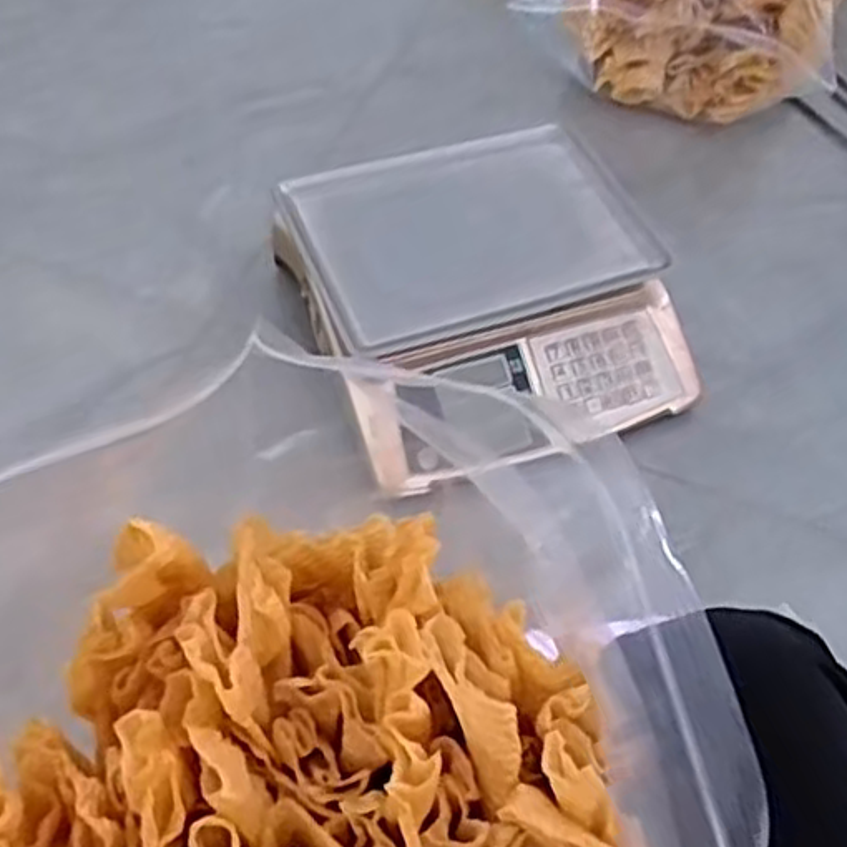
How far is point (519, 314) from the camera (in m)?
0.942
